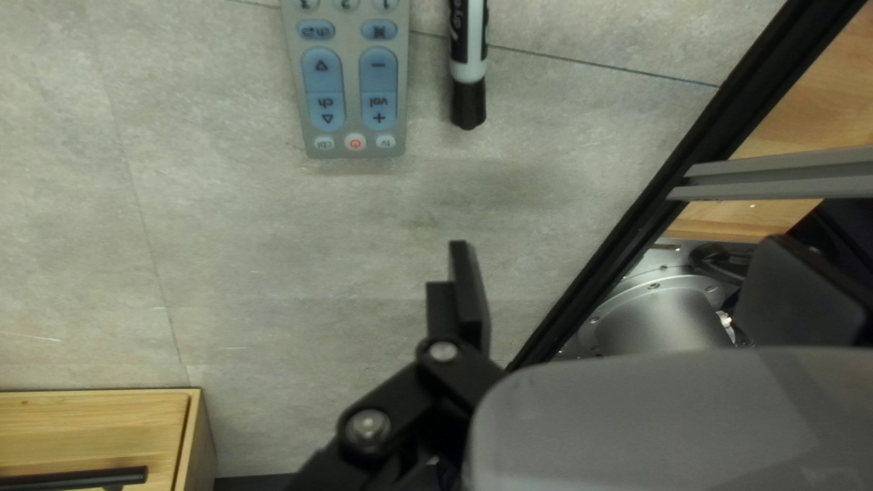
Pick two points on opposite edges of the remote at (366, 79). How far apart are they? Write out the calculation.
Physical size ≈ 4.6 cm
Edges: (294, 79), (406, 79)
Size in the image = 406 - 294 = 112 px
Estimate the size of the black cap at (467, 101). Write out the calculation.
Physical size ≈ 2.2 cm
Edges: (467, 83), (468, 129)
Size in the image = √((468 - 467)² + (129 - 83)²) = 46 px
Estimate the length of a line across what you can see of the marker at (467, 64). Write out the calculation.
Physical size ≈ 1.6 cm
Edges: (449, 65), (486, 64)
Size in the image = √((486 - 449)² + (65 - 64)²) = 37 px
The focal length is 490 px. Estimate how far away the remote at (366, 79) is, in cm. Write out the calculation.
Depth = focal length × physical size / size in the image = 490 × 4.6 / 112 = 20.1 cm
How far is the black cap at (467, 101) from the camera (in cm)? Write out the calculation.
Depth = focal length × physical size / size in the image = 490 × 2.2 / 46 = 23.4 cm
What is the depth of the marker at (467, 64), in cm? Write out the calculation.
Depth = focal length × physical size / size in the image = 490 × 1.6 / 37 = 21.2 cm
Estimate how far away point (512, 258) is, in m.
0.35
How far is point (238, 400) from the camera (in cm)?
46.7
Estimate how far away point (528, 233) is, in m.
0.33
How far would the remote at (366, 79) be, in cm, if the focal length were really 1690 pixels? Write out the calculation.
Depth = focal length × physical size / size in the image = 1690 × 4.6 / 112 = 69.4 cm
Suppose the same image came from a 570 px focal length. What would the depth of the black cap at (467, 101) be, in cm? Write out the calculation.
Depth = focal length × physical size / size in the image = 570 × 2.2 / 46 = 27.3 cm
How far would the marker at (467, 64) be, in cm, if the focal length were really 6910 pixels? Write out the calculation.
Depth = focal length × physical size / size in the image = 6910 × 1.6 / 37 = 298.8 cm
